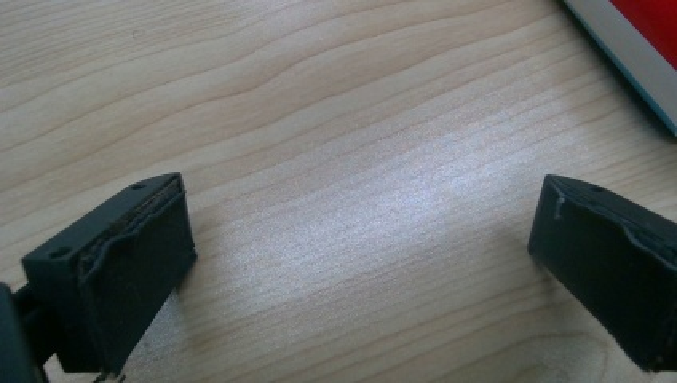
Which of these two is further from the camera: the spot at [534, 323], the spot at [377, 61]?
the spot at [377, 61]
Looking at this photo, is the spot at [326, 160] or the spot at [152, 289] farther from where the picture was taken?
the spot at [326, 160]
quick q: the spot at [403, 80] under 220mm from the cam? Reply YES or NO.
YES
